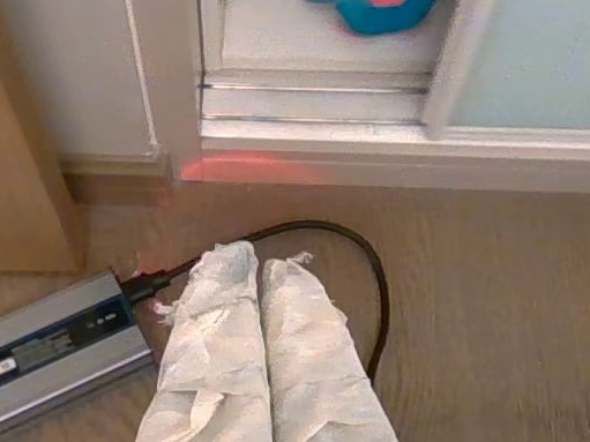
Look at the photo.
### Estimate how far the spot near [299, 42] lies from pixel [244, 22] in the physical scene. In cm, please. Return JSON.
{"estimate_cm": 7.0}

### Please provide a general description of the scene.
The view looks down at a brown, wood-like floor beside a pale frame with a sliding panel. Two gripper fingers wrapped in a whitish material extend from the bottom edge, and a dark cable curves around them from a silver and black device on the left. A blue object is partly visible at the top, beyond the frame.

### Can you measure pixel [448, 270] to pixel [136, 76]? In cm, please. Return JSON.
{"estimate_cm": 39.1}

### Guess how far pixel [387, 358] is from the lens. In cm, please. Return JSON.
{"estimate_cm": 79.0}

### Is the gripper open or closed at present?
The gripper appears to be closed or very nearly closed, as its two fingers are almost touching.

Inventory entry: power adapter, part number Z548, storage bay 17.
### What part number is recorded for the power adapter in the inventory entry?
The recorded part number is Z548.

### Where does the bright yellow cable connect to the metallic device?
The cable is black rather than bright yellow, and it connects to the end of the device nearest the gripper fingers.

